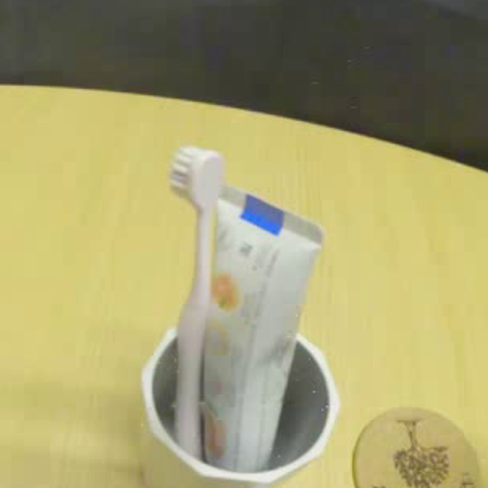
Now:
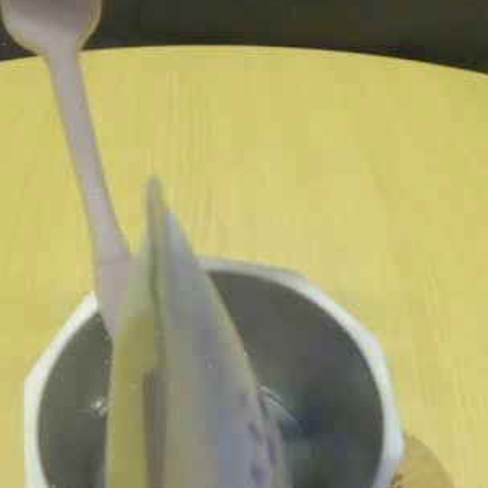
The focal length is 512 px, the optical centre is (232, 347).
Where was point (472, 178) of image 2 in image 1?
out of view
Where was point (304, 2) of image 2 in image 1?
[394, 106]
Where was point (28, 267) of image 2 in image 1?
[188, 262]
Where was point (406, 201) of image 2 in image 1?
[454, 269]
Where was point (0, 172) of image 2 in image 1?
[160, 187]
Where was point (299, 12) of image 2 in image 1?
[388, 113]
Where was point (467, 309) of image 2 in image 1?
out of view
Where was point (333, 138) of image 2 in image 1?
[407, 216]
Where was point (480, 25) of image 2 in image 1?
out of view
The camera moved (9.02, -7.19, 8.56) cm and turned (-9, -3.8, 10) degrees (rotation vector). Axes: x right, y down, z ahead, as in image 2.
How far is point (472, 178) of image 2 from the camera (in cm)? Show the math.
Same point in image 1: out of view, so can't triangulate
Depth by eye ≈ 31.4 cm
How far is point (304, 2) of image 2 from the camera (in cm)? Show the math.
Same point in image 1: (394, 106)
Lens distortion: too large to triangulate
Depth by eye ≈ 36.2 cm
